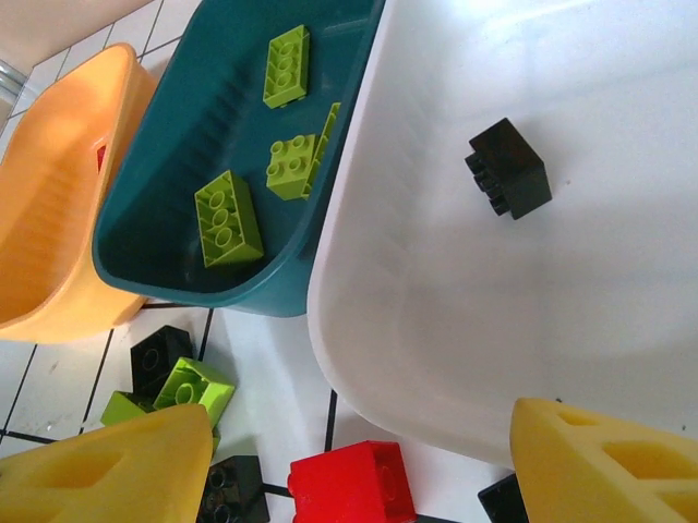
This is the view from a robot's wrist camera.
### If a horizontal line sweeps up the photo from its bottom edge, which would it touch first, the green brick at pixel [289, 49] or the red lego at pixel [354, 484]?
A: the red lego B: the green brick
A

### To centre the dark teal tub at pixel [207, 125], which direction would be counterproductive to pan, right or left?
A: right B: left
A

